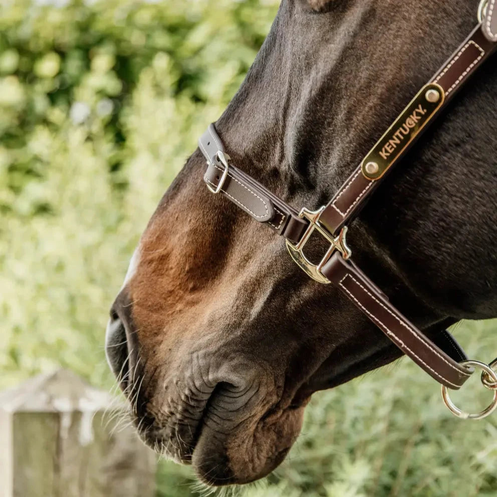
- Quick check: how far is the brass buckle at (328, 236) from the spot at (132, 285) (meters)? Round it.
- 0.26 m
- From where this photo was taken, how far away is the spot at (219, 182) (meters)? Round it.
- 1.06 m
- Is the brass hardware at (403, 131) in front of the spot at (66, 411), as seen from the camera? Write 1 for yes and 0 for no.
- 1
